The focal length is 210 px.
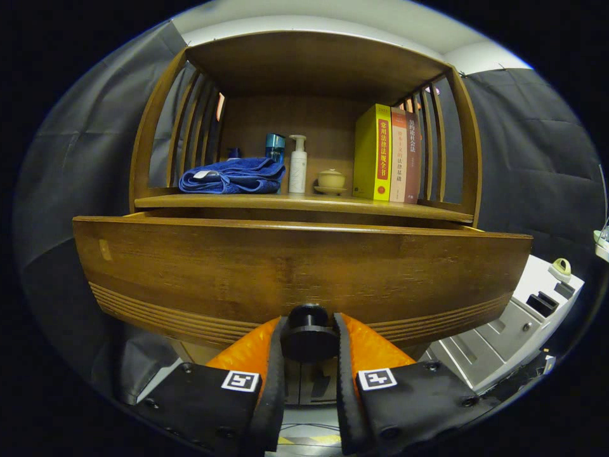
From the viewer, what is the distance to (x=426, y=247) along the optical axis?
0.13m

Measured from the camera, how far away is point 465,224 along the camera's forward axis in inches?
10.51

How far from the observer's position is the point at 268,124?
57.6cm

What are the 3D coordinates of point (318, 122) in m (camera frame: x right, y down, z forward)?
(0.042, -0.387, 0.579)

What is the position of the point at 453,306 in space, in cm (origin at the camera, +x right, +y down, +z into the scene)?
(13.9, 8.2, 14.5)

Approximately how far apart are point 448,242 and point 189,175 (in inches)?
16.72

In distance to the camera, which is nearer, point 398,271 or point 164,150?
point 398,271

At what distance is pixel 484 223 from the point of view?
98.7 centimetres

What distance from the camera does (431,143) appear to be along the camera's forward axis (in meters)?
0.39

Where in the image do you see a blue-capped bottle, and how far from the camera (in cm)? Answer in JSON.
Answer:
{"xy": [275, 148], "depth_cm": 52.4}

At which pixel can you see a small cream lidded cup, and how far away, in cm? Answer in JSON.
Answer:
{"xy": [331, 181], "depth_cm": 53.5}

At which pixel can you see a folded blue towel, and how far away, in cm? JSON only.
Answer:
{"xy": [233, 175], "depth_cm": 33.9}

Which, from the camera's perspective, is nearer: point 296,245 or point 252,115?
point 296,245

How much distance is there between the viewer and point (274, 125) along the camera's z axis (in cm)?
57.7

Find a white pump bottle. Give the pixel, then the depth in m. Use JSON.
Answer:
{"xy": [297, 163], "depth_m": 0.549}

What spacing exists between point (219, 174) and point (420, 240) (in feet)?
1.10

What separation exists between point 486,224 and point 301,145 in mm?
1313

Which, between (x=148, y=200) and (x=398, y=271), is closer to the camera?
(x=398, y=271)

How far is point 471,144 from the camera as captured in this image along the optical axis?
244 mm

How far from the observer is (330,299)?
13.9 cm

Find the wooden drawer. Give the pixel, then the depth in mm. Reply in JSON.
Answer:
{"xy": [300, 266], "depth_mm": 134}

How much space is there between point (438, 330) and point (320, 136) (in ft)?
2.05

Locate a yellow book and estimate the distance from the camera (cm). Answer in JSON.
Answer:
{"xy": [373, 152], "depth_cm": 44.2}
